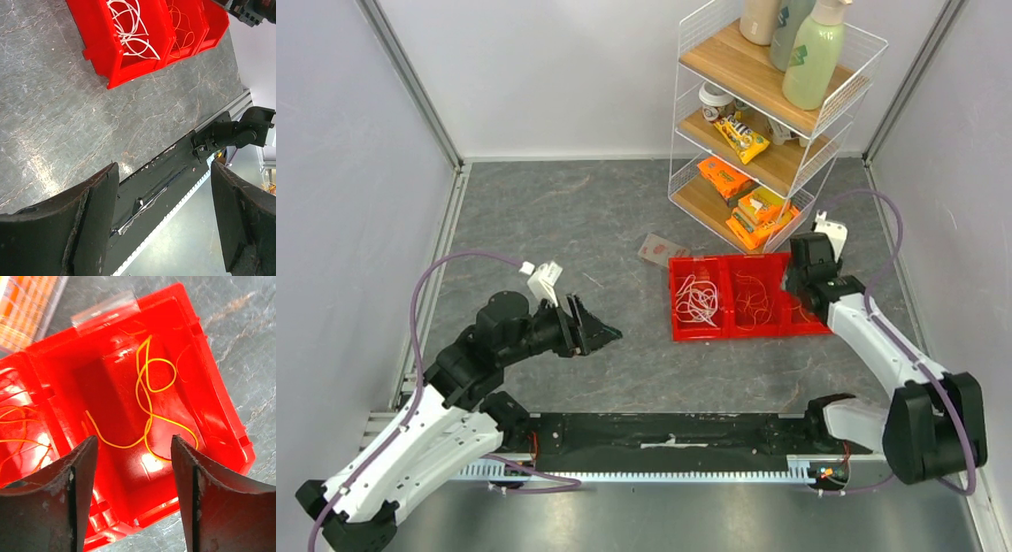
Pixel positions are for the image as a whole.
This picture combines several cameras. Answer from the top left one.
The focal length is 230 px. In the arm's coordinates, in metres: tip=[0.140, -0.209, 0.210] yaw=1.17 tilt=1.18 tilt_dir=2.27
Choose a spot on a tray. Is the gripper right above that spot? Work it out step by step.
Tray: pixel (103, 52)
Going straight down, the gripper lands at: (47, 166)
Gap right in the picture ≈ 0.048 m
Gap up in the picture ≈ 0.153 m
Picture right, in the arm's axes = (cos(yaw), sin(yaw)) = (cos(1.17), sin(1.17)) = (0.390, 0.921)
Picture up, in the arm's axes = (-sin(yaw), cos(yaw)) = (-0.921, 0.390)
Move = gap right * picture right + gap up * picture up = 0.048 * (0.390, 0.921) + 0.153 * (-0.921, 0.390) = (-0.122, 0.104) m
Goal = tip + move = (0.140, -0.209) + (-0.122, 0.104) = (0.018, -0.105) m
Distance to move = sqrt((-0.122)^2 + 0.104^2) = 0.160 m
Lined up (within 0.02 m)? 0.160 >= 0.02, so no
